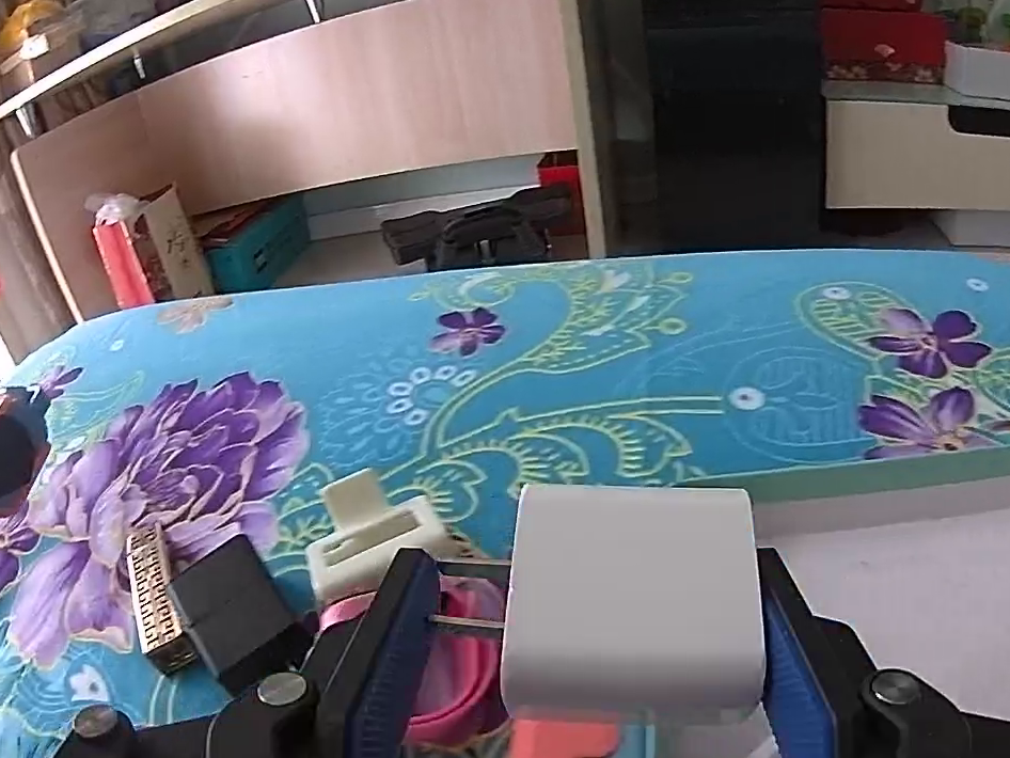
the white plastic plug-in charger block seen at (634, 597) range from camera: 10.1 cm
object width the white plastic plug-in charger block seen at (634, 597): 4.1 cm
